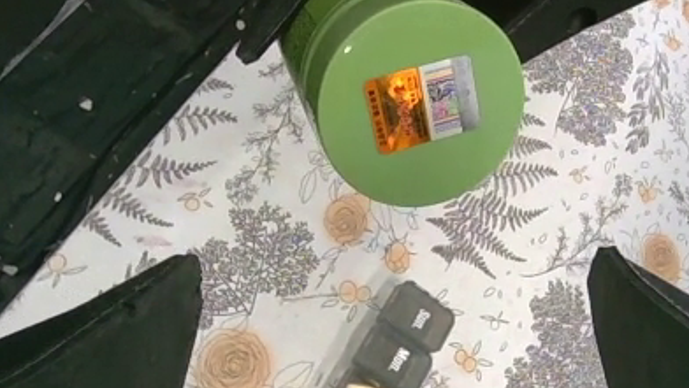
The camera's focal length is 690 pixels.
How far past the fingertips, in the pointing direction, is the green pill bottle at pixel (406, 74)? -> Around 3.5 cm forward.
